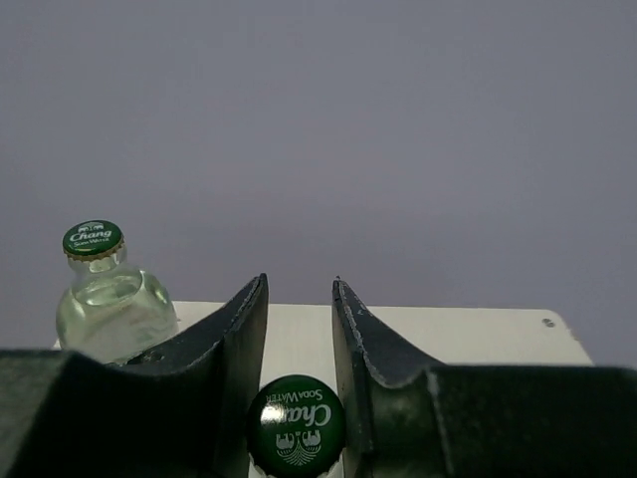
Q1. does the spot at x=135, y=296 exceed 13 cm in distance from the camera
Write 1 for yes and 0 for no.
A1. 1

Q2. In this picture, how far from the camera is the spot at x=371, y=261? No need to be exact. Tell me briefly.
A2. The spot at x=371, y=261 sits about 51 cm away.

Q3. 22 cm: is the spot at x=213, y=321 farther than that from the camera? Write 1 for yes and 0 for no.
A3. 0

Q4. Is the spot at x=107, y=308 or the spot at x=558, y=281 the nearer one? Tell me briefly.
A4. The nearer one is the spot at x=107, y=308.

